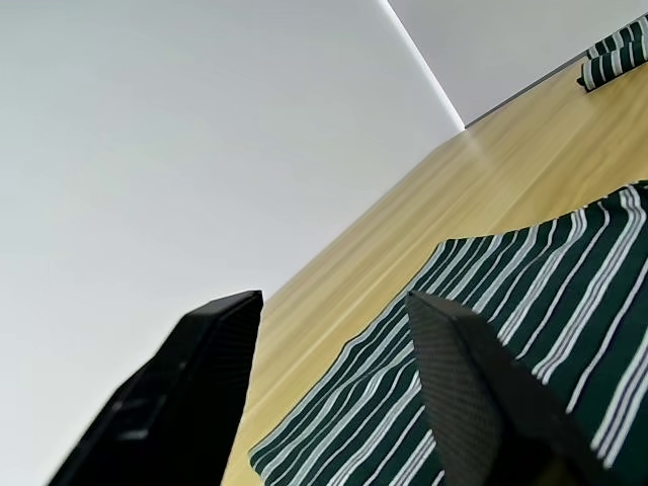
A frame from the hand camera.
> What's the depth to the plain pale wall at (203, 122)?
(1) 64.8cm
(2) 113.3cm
(1) 64.8cm
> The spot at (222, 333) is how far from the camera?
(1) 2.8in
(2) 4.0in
(1) 2.8in
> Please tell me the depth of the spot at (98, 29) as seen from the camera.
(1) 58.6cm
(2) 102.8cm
(1) 58.6cm
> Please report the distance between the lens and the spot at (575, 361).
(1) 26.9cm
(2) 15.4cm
(2) 15.4cm
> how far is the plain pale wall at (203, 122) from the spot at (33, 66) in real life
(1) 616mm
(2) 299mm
(2) 299mm
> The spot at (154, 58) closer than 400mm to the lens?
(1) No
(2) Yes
(1) No
